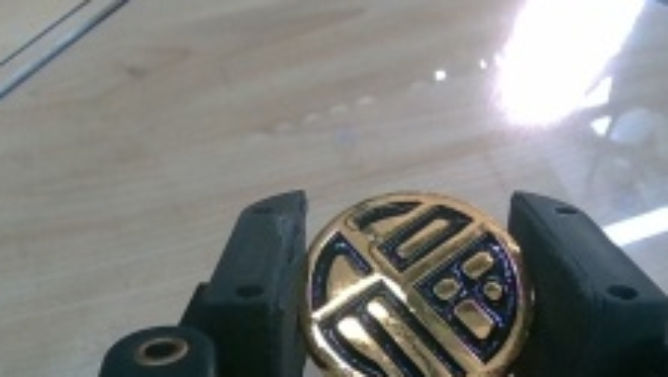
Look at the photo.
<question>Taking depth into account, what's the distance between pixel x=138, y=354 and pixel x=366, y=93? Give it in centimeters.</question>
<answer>17.9 centimeters</answer>
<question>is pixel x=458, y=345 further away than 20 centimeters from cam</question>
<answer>no</answer>
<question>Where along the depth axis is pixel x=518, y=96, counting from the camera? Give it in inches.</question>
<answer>9.3 inches</answer>
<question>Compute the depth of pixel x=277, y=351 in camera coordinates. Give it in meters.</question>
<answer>0.076 meters</answer>
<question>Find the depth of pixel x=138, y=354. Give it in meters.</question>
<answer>0.070 meters</answer>
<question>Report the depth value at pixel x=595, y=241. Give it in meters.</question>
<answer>0.089 meters</answer>
